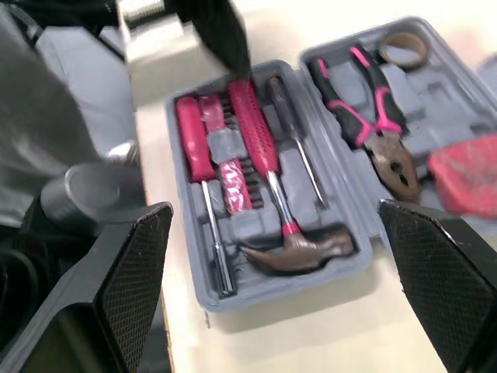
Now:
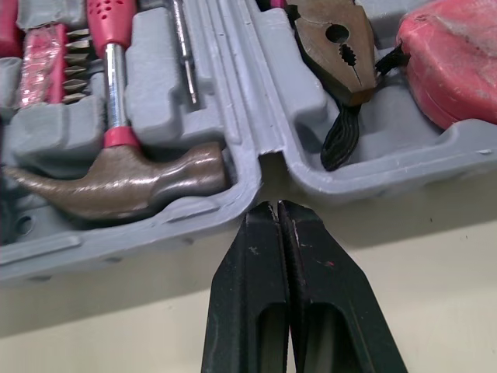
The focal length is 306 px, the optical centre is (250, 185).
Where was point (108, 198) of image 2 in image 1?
[298, 261]
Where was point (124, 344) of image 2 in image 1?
[313, 330]
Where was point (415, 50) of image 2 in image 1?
[438, 177]
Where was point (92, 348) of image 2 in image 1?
[297, 333]
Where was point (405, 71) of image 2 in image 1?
[434, 185]
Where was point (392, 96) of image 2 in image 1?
[428, 199]
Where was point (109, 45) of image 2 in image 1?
[269, 172]
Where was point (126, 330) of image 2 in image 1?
[313, 324]
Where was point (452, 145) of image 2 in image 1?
hidden
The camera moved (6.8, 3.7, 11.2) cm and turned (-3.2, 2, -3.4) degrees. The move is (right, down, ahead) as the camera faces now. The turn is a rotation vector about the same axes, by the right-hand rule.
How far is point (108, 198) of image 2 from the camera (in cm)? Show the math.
Match in image 1: (298, 261)
Lens distortion: small
Without the rotation = (298, 261) rotated by (3.2, -2, 3.4) degrees = (283, 245)
Parallax in x = 283 − 108 = 175 px
Pixels from centre = 283 − 250 = 33 px
Depth = (focal length × move right − pixels from centre × move ahead) / parallax = (306 × 6.8 − 33 × 11.2) / 175 = (2080.8 − 369.6) / 175 = 1711.2 / 175 = 9.8 cm
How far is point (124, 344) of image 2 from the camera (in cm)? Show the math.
Match in image 1: (313, 330)
Lens distortion: small
Without the rotation = (313, 330) rotated by (3.2, -2, 3.4) degrees = (293, 312)
Parallax in x = 293 − 124 = 169 px
Pixels from centre = 293 − 250 = 43 px
Depth = (focal length × move right − pixels from centre × move ahead) / parallax = (306 × 6.8 − 43 × 11.2) / 169 = (2080.8 − 481.6) / 169 = 1599.2 / 169 = 9.5 cm
